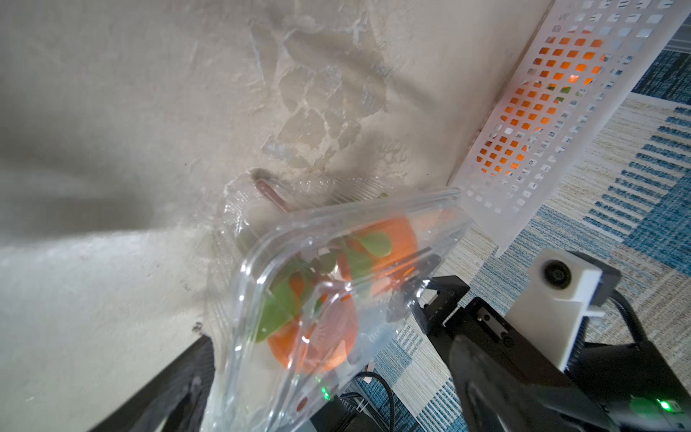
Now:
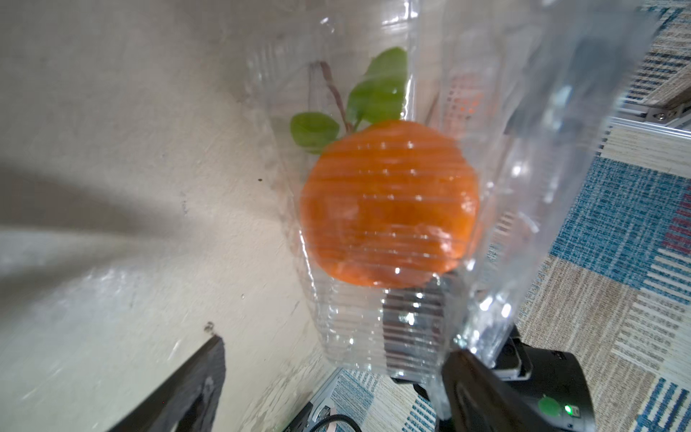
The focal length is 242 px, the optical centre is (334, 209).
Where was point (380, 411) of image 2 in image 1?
[417, 373]
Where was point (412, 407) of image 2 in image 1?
[448, 379]
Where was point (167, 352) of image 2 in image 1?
hidden
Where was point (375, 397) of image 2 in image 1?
[414, 360]
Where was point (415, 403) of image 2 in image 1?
[450, 377]
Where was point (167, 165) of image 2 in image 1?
[167, 272]
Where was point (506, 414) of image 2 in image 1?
on the gripper
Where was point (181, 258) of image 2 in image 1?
[197, 315]
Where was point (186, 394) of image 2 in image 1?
on the gripper
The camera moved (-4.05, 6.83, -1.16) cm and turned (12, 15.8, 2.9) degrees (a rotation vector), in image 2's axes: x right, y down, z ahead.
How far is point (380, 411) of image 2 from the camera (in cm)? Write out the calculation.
Same point in image 1: (417, 373)
Lens distortion: small, but non-square pixels can throw off triangulation
Estimated depth ~ 61.3 cm
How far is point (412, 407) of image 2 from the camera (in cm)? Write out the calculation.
Same point in image 1: (448, 379)
Lens distortion: small, but non-square pixels can throw off triangulation
Estimated depth ~ 58.4 cm
